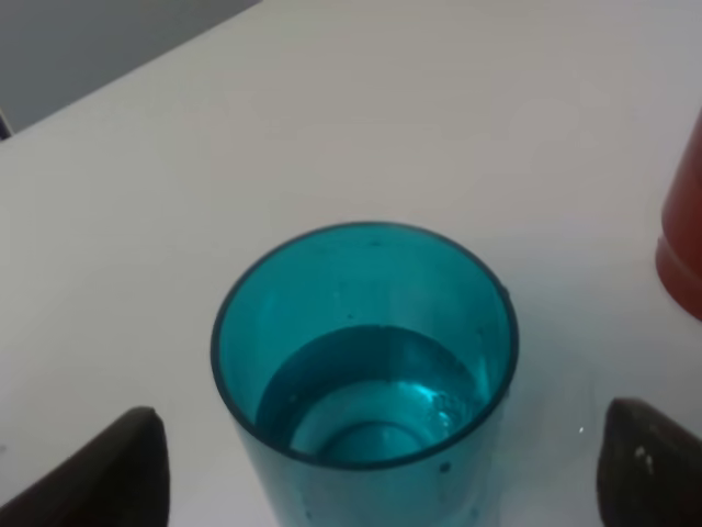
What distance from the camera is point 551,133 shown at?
0.345m

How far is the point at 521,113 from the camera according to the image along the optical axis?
35.8 centimetres

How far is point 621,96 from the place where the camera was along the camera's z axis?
1.186ft

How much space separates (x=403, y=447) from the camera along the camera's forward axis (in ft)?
0.750

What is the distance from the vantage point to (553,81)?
37.5 centimetres

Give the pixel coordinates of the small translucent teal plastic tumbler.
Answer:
(368, 363)

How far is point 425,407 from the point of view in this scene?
0.231 meters

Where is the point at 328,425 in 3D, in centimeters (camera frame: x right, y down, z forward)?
(-0.7, 5.7, 23.1)

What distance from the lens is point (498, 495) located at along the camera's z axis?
21.9 cm

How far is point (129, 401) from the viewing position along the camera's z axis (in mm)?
250
